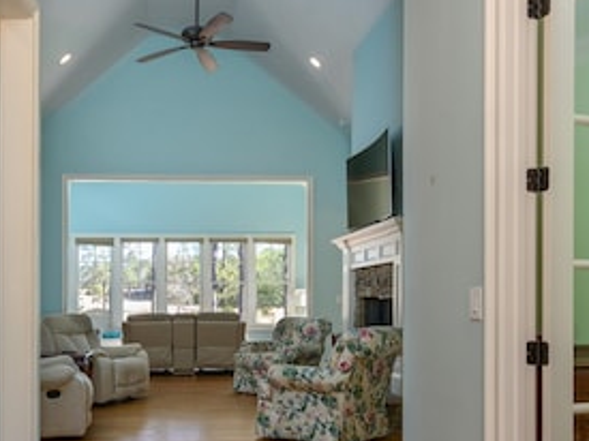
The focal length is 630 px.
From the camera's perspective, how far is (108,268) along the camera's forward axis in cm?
1119

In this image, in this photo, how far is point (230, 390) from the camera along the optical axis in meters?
6.85

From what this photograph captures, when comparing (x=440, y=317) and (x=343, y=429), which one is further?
(x=343, y=429)

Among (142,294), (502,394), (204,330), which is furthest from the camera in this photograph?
(142,294)

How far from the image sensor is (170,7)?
28.0ft

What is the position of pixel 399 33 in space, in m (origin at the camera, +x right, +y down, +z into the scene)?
(0.89, -1.66, 6.15)

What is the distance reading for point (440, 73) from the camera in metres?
2.66

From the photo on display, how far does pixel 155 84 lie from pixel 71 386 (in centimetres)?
599

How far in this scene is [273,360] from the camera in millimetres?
5372

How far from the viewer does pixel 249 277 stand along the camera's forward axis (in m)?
11.6

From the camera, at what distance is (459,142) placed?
97.1 inches

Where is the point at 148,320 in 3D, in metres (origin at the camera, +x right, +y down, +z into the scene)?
(-1.97, 1.34, 8.13)

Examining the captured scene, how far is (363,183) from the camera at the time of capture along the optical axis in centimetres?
704

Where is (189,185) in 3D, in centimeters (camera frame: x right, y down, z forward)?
(-198, -63, 1157)

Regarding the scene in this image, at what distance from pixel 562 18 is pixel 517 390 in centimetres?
120

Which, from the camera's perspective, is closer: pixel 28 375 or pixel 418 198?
pixel 28 375

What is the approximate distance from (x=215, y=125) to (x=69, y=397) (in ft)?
19.3

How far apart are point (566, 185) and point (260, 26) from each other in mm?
6961

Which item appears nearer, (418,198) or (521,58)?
(521,58)

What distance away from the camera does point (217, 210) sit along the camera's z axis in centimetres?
1172

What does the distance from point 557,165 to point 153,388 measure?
5766 millimetres

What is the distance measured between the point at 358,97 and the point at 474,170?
5285 millimetres

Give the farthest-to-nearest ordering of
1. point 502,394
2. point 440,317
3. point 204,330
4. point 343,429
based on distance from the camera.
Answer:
point 204,330, point 343,429, point 440,317, point 502,394
